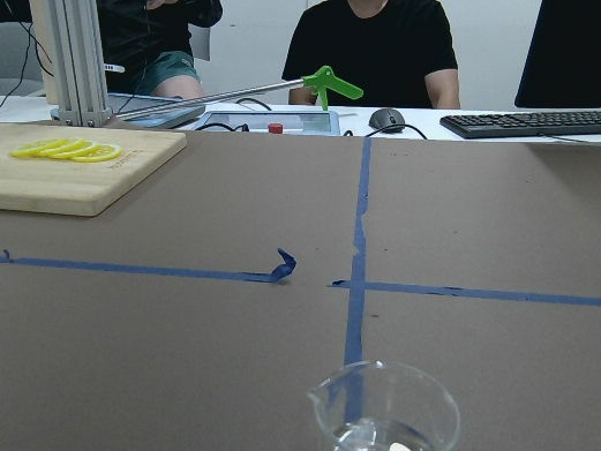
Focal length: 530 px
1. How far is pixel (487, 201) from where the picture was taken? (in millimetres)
529 mm
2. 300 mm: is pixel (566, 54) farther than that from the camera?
Yes
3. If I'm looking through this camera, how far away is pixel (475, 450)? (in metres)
0.247 m
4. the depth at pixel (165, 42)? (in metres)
1.729 m
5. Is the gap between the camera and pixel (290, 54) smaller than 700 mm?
No
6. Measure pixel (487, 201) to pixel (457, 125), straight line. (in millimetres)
689 mm
